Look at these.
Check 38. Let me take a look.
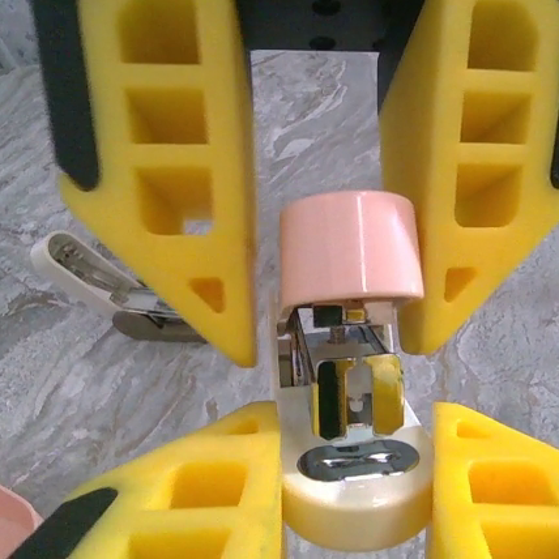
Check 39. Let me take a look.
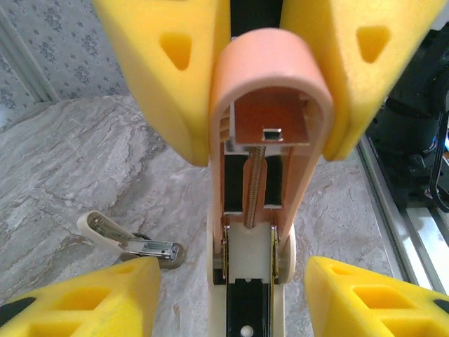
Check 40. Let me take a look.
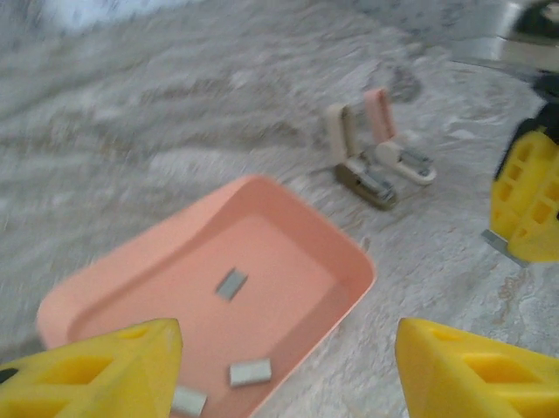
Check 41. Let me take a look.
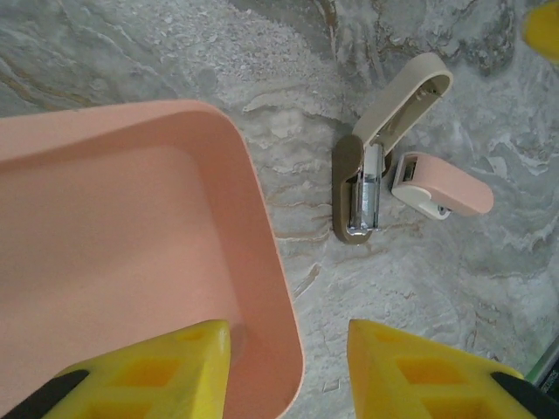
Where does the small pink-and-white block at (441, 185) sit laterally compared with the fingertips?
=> 9.8 cm right
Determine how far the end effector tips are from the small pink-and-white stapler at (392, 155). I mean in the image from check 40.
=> 30.4 cm
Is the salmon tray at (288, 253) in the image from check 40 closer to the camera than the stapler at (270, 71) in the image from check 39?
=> no
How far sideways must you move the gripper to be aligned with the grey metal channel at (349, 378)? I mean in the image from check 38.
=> 0.1 cm left
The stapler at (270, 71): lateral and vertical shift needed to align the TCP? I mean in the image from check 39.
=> 0.5 cm right; 6.7 cm up
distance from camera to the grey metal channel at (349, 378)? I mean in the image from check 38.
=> 7.5 cm
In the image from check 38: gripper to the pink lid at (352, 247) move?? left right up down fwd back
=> 0.1 cm left; 4.1 cm up; 0.4 cm back
